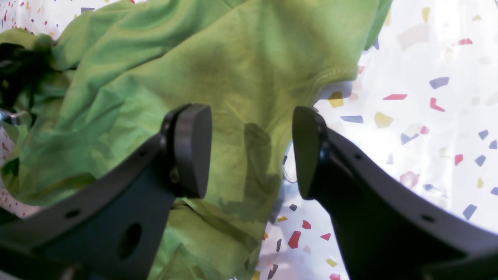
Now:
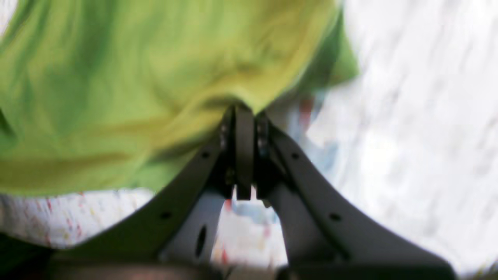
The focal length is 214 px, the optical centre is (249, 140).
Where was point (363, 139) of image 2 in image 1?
[473, 217]
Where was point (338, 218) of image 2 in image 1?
on the gripper
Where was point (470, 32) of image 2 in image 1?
out of view
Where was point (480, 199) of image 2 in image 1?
out of view
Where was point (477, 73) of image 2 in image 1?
out of view
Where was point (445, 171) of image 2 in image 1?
out of view
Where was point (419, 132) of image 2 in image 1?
out of view
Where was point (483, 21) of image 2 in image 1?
out of view
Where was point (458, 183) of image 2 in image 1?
out of view
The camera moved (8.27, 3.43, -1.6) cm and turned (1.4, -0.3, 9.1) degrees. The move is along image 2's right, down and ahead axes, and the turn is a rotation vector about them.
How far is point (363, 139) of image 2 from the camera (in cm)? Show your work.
Same point in image 1: (473, 217)
Lens distortion: small
With the camera's turn undone = (473, 217) rotated by (-1.4, 0.3, -9.1) degrees = (487, 186)
Parallax in x = 487 - 363 = 124 px
Pixels from centre = 487 - 249 = 238 px
Depth = (focal length * move right - pixels from centre * move ahead) / parallax = (214 * 8.27 - 238 * (-1.6)) / 124 = (1769.78 - (-380.8)) / 124 = 2150.58 / 124 = 17.3 cm
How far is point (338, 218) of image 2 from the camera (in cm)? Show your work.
Same point in image 1: it moves with the camera, so can't triangulate
Estimated depth: about 5.7 cm
